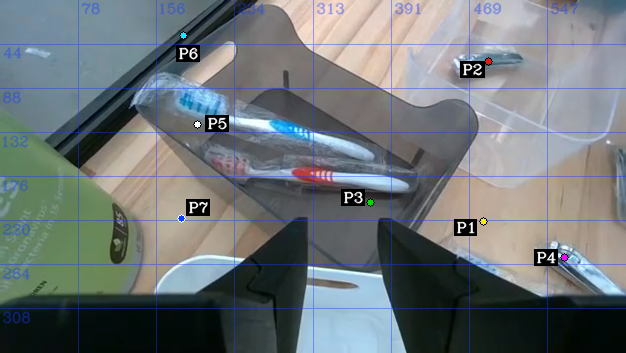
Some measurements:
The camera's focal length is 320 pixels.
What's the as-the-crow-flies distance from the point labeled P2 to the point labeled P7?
About 13.1 inches
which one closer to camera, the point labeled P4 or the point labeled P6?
The point labeled P4
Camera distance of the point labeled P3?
About 9.8 inches
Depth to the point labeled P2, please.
About 12.9 inches
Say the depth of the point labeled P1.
About 9.6 inches
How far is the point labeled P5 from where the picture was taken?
About 8.6 inches
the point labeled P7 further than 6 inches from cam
Yes
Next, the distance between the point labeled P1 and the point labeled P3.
About 3.5 inches
